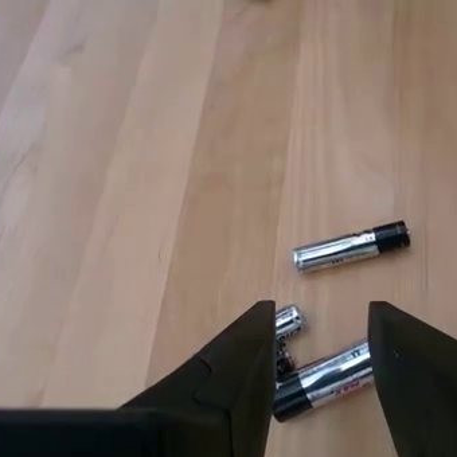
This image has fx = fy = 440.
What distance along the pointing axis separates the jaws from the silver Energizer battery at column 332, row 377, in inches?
0.9

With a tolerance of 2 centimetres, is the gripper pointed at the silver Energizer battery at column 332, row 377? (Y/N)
N

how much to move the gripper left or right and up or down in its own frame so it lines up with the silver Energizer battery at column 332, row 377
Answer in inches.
right by 0.1 and down by 1.3

